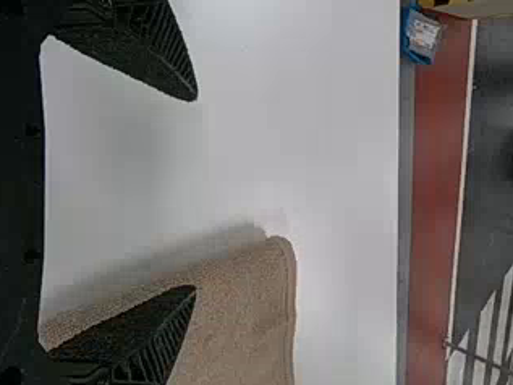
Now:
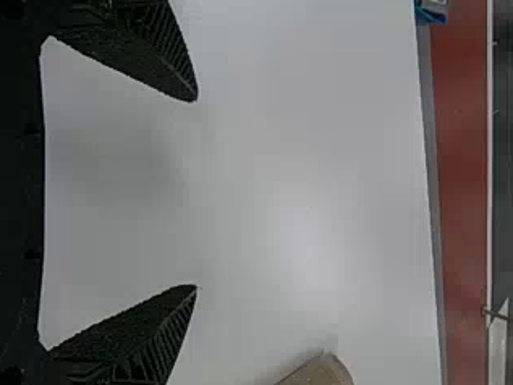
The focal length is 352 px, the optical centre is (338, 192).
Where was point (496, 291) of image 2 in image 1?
[457, 323]
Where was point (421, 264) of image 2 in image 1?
[385, 303]
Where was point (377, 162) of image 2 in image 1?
[354, 210]
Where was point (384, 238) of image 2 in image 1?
[353, 279]
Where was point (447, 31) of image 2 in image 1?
[431, 72]
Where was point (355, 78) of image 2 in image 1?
[340, 136]
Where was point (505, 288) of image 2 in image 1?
[467, 320]
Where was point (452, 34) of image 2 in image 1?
[435, 75]
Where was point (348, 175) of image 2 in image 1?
[326, 222]
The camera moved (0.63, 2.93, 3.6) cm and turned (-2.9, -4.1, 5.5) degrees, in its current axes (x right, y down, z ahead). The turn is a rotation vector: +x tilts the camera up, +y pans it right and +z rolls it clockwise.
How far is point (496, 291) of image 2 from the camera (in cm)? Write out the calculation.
Match in image 1: (457, 323)
Lens distortion: small
With the camera's turn undone = (457, 323) rotated by (2.9, 4.1, -5.5) degrees = (495, 293)
Parallax in y = 293 - 291 = 2 px, too small to triangulate
Depth: about 335.4 cm
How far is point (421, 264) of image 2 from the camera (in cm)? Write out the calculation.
Match in image 1: (385, 303)
Lens distortion: small
With the camera's turn undone = (385, 303) rotated by (2.9, 4.1, -5.5) degrees = (420, 279)
Parallax in y = 279 - 264 = 15 px
Pixels from centre = 279 - 192 = 87 px
Depth = (focal length * move down - pixels from centre * move ahead) / parallax = (352 * 2.93 - 87 * 3.6) / 15 = (1031.36 - 313.2) / 15 = 718.16 / 15 = 47.9 cm
